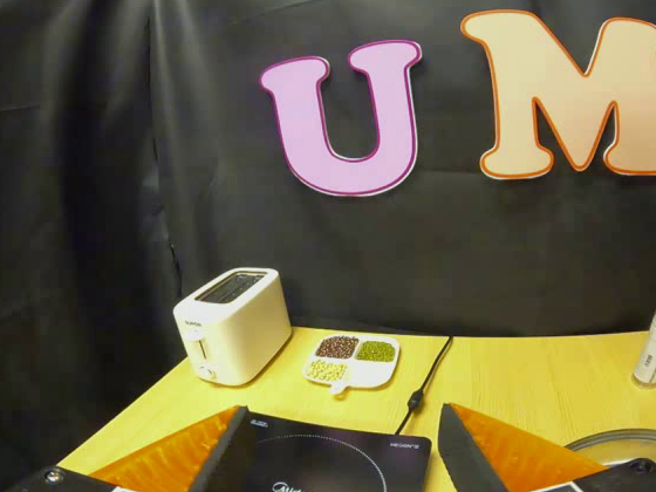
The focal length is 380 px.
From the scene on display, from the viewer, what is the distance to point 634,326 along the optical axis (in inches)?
20.38

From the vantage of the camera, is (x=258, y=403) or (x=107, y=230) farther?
(x=107, y=230)

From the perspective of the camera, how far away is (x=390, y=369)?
1.847 feet

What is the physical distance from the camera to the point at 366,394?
0.523 metres

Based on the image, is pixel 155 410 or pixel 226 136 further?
pixel 226 136

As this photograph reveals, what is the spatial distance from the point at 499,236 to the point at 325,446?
43.9 centimetres

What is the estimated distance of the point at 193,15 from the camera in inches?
24.16

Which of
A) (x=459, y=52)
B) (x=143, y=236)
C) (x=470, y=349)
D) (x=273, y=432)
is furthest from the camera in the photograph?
(x=143, y=236)

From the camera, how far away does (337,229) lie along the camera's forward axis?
651mm

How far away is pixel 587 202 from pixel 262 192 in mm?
569

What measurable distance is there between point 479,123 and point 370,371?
0.472 metres

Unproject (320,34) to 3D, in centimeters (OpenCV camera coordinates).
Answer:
(-1.7, -40.7, 54.2)

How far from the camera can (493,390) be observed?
47.9cm

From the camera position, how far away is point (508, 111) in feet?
1.572

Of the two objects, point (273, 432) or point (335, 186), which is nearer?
point (273, 432)

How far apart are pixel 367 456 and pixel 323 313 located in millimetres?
394

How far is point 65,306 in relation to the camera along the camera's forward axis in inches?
21.89

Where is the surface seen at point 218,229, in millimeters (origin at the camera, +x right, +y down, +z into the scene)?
(-225, -39, 743)

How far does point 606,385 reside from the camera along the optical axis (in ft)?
1.348

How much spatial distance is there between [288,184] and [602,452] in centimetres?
65.6

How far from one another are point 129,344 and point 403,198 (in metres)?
0.637

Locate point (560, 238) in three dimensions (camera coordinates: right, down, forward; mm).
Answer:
(377, -14, 526)

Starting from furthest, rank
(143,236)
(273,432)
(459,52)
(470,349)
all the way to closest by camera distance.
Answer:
(143,236), (470,349), (459,52), (273,432)
